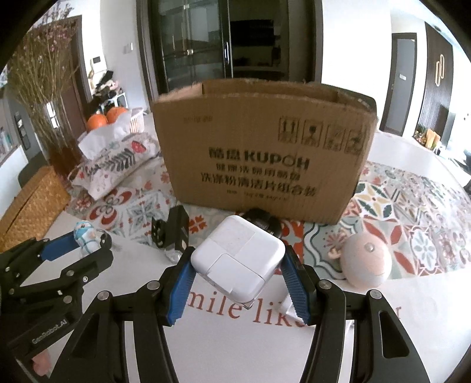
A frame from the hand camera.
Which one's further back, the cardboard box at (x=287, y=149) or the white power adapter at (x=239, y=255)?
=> the cardboard box
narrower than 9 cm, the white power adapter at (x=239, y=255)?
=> yes
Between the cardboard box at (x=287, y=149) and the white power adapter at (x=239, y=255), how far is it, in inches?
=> 4.3 in
